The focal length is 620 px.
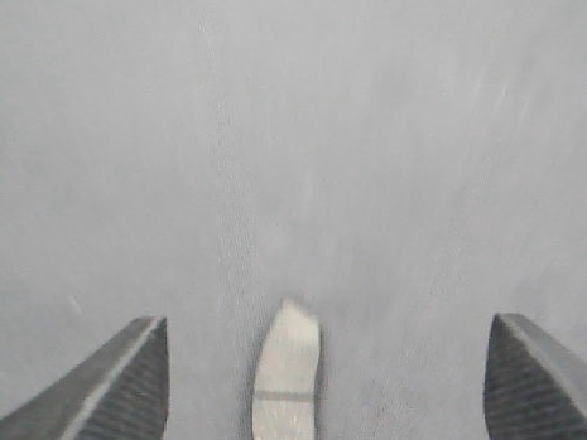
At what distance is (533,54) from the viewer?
0.484 m

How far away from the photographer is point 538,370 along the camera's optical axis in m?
0.094

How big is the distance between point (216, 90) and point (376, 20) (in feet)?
0.478

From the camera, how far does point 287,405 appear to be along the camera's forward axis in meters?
0.341

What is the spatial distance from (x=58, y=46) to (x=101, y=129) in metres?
0.089

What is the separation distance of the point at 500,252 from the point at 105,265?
24.5 centimetres

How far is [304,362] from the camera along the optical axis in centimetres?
35.4

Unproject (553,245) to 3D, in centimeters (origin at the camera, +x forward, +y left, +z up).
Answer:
(39.7, -16.8, -1.6)

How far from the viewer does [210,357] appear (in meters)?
0.358

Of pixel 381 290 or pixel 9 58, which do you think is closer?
pixel 381 290

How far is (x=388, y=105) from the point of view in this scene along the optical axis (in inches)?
17.95

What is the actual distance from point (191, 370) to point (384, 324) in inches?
4.46

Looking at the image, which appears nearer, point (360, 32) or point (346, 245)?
point (346, 245)

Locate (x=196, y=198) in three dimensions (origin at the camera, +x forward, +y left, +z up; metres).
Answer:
(0.412, 0.063, 0.014)

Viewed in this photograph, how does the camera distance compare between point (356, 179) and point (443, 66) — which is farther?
point (443, 66)

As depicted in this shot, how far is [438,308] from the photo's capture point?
14.75 inches

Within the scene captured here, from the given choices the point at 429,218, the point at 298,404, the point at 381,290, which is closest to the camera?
the point at 298,404

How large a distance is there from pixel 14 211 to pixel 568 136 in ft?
1.242

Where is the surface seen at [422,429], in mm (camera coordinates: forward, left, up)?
(339, -70, -113)

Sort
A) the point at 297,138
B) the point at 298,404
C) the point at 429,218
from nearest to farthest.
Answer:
the point at 298,404 < the point at 429,218 < the point at 297,138

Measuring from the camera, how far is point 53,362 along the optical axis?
1.171ft

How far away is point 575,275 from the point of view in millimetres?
386

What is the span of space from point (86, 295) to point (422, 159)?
0.234 meters
